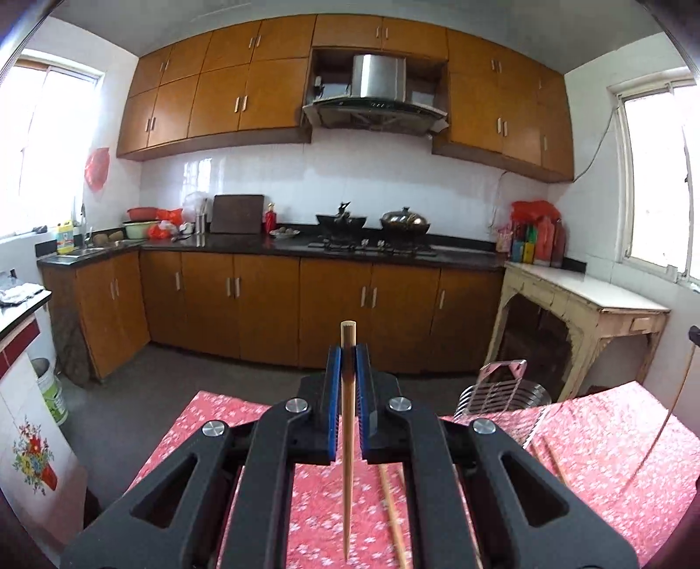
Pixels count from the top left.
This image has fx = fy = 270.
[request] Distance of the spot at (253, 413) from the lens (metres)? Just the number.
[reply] 0.41
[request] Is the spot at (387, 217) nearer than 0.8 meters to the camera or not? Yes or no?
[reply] no
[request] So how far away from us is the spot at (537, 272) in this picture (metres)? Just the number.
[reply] 1.12
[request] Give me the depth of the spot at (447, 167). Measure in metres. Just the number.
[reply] 1.74
